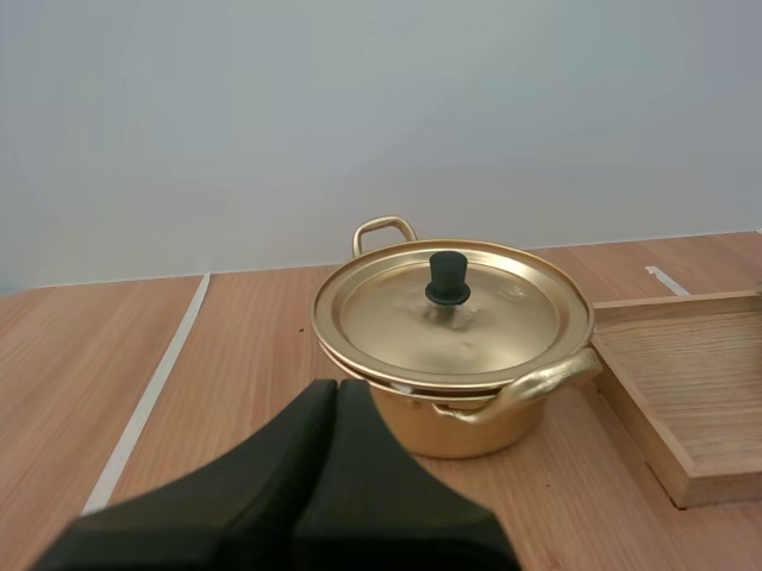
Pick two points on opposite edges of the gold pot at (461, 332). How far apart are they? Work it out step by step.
True span: about 19.0 cm
Opposite edges: (369, 222), (537, 422)
Span in pixels = sqrt((537 - 369)^2 + (422 - 222)^2) = 261 px
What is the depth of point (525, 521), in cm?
23.9
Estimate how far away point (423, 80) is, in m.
0.410
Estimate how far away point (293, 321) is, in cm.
40.8
